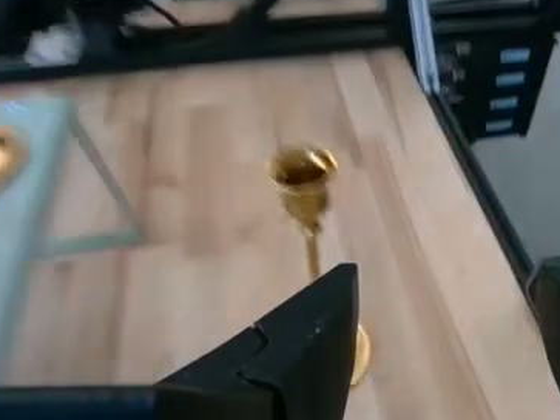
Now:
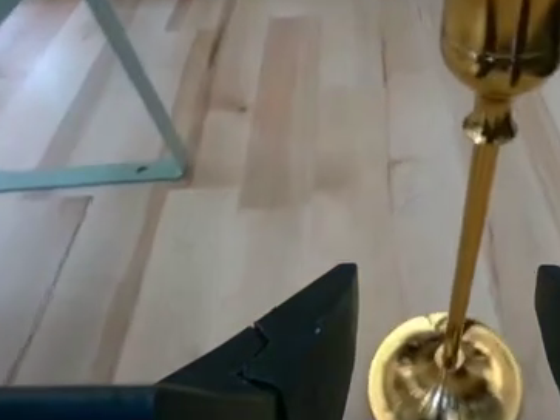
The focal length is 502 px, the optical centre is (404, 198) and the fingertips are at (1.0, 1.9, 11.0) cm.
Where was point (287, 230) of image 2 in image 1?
[219, 272]
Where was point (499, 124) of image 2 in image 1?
[314, 226]
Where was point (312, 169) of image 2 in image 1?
[233, 226]
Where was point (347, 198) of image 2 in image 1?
[260, 246]
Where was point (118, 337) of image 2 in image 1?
[113, 353]
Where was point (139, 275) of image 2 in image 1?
[120, 313]
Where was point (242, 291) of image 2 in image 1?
[195, 317]
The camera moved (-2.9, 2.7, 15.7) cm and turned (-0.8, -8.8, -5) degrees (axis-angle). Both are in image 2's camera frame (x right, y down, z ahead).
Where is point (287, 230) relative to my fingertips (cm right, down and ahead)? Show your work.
Match in image 1: (219, 272)
Lens distortion: small, but the point shifts too little to triangulate reliably
Estimated depth ~ 26.6 cm
Right of the camera = (x - centre x) * depth / focal length = (287 - 404) * 26.6 / 502 = -6.2 cm
Down from the camera = (y - centre y) * depth / focal length = (230 - 198) * 26.6 / 502 = 1.7 cm
From the fingertips = (right, down, depth) - fingertips = (-6.2, 1.7, 26.6) - (1.0, 1.9, 11.0) = (-7.2, -0.2, 15.6) cm
Would closing now pinch that exact spot? no
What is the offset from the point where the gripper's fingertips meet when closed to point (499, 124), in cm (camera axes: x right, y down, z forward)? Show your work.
Match in image 1: (314, 226)
Lens distortion: small
Without the rotation = (314, 226) rotated by (0.8, 8.8, 5) degrees = (390, 214)
Shift in x = 390 - 499 = -109 px
Pixels from centre = 390 - 404 = -14 px
Depth = (focal length * move right - pixels from centre * move ahead) / shift = (502 * (-2.9) - (-14) * 15.7) / (-109) = (-1455.8 - (-219.8)) / (-109) = -1236 / (-109) = 11.3 cm
Right of the camera = (x - centre x) * depth / focal length = (499 - 404) * 11.3 / 502 = 2.1 cm
Down from the camera = (y - centre y) * depth / focal length = (124 - 198) * 11.3 / 502 = -1.7 cm
From the fingertips = (right, down, depth) - fingertips = (2.1, -1.7, 11.3) - (1.0, 1.9, 11.0) = (1.1, -3.6, 0.3) cm
Would closing now pinch that exact spot? no
